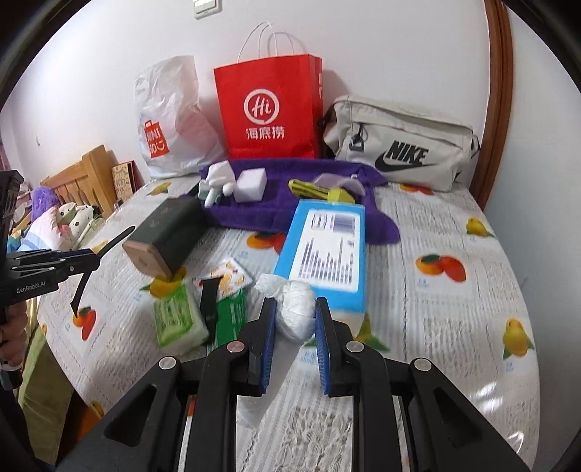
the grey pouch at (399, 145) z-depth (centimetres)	39.3
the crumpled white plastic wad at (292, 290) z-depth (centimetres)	11.5
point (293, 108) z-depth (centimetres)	41.4
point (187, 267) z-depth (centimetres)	29.9
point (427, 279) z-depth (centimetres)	25.8
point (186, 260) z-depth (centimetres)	30.9
